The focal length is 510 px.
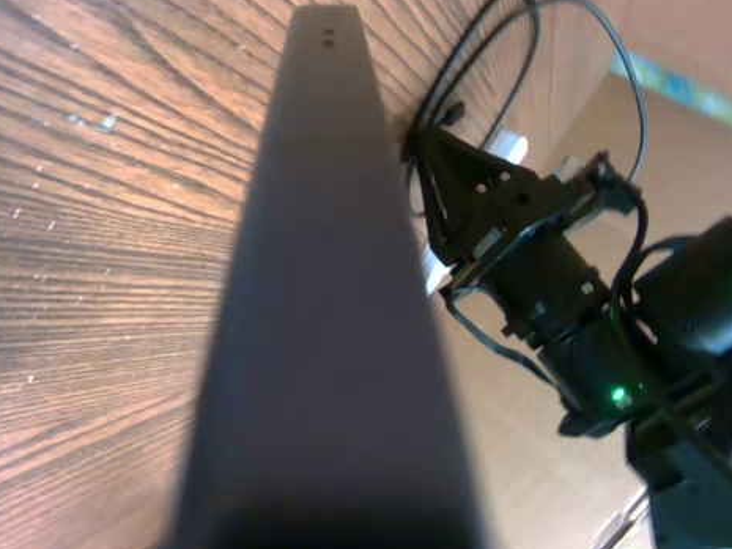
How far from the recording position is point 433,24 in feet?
0.931

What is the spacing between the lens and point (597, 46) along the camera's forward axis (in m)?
0.661

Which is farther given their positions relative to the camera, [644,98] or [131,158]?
[644,98]

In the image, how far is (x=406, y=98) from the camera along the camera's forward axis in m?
0.310

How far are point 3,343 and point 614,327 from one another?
0.922 feet

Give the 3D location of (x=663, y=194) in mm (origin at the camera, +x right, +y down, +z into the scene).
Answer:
(486, -132, 865)

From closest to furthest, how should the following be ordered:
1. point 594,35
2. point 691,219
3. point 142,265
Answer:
point 142,265 → point 594,35 → point 691,219

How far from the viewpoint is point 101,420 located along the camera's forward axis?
9.53 inches

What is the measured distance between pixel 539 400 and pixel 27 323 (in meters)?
0.863

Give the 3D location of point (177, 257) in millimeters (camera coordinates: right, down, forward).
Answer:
(-82, -7, 217)

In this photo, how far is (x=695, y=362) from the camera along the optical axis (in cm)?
26.6

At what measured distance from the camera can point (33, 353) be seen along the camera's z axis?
0.180m

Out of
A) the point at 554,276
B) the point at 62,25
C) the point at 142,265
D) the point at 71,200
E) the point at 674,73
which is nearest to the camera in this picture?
the point at 62,25

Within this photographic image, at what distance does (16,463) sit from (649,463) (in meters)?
0.299

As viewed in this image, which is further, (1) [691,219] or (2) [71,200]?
(1) [691,219]

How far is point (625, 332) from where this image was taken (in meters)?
0.281

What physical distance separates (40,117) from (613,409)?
0.948 feet

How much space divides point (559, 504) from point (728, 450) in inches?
28.07

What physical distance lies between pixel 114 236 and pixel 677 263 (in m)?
0.270

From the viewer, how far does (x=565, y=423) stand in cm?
30.7

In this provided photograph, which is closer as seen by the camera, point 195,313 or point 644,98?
point 195,313

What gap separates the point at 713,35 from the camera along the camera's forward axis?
2.164ft

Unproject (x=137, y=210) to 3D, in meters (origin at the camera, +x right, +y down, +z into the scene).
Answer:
(-0.084, -0.024, 0.182)
